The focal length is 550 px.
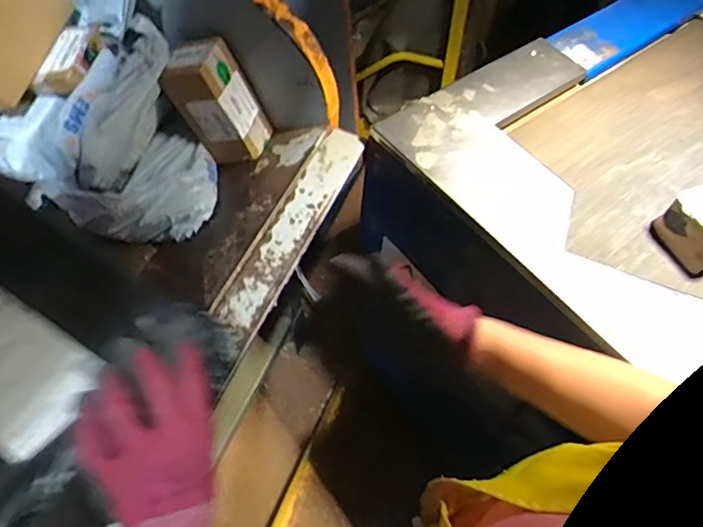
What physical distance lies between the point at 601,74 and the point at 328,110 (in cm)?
48.1

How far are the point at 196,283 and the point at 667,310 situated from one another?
609 mm

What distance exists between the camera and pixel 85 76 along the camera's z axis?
2.405 feet

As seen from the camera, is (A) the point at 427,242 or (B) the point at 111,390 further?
(A) the point at 427,242

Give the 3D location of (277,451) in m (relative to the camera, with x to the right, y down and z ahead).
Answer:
(-0.184, 0.468, 1.364)

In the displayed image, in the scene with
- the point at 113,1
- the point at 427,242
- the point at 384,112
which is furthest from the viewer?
the point at 384,112

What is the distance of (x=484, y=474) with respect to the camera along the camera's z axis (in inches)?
47.18

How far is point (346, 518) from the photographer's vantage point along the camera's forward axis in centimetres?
131.3

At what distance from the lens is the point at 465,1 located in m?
1.508

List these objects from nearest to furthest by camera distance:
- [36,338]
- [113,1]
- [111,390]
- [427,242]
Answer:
[111,390]
[36,338]
[113,1]
[427,242]

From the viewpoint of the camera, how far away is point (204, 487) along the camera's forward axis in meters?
0.385

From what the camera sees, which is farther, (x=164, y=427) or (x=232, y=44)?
(x=232, y=44)

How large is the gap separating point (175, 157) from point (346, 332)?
1.944 ft

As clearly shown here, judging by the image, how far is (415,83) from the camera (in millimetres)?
1785

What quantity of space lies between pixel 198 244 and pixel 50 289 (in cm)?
36.1

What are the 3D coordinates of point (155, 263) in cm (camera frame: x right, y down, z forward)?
(-28.3, 0.1, 80.1)

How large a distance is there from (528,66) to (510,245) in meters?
0.354

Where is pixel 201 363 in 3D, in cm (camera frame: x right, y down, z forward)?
(-11.0, 7.4, 40.5)

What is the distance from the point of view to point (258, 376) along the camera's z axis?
1.263 metres

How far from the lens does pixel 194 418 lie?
0.386 meters

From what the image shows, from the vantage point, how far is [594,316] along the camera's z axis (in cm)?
73.1

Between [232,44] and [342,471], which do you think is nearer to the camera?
[232,44]

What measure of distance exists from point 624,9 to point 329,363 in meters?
0.940
